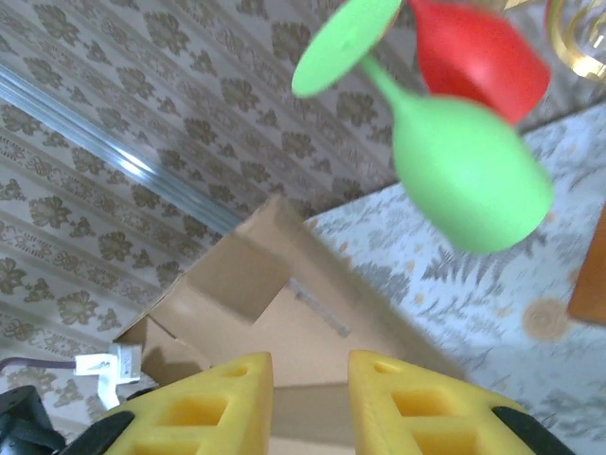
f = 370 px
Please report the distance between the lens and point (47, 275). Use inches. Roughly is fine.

~27 inches

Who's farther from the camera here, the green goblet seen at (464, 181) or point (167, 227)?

Point (167, 227)

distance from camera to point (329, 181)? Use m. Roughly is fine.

~0.73 metres

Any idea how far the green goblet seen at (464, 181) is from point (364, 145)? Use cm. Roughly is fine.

~43 centimetres

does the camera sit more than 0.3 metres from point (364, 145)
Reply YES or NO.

YES

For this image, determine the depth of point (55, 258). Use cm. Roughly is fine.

~71 centimetres

